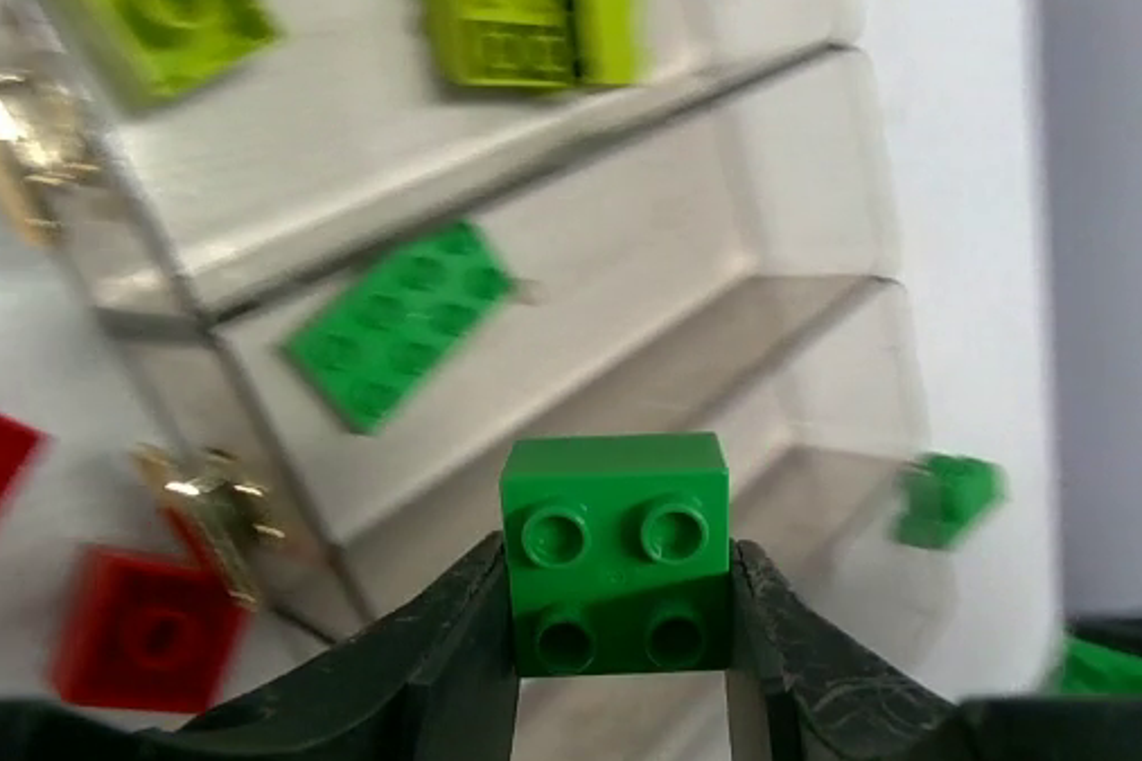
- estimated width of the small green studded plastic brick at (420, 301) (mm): 30
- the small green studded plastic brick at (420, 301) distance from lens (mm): 240
